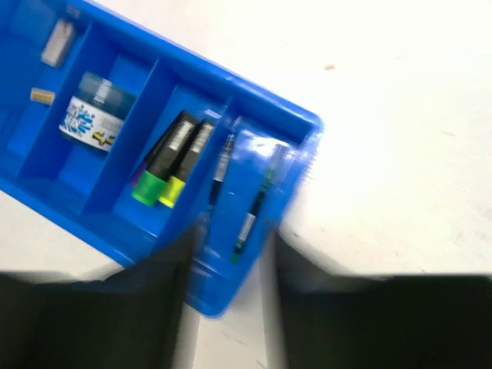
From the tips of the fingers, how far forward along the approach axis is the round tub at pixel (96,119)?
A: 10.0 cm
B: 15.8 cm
B: 15.8 cm
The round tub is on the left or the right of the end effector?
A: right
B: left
B: left
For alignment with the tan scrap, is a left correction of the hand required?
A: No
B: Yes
B: Yes
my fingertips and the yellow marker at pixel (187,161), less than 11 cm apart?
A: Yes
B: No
B: No
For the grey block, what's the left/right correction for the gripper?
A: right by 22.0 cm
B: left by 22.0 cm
B: left by 22.0 cm
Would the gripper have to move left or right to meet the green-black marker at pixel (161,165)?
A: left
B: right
A: left
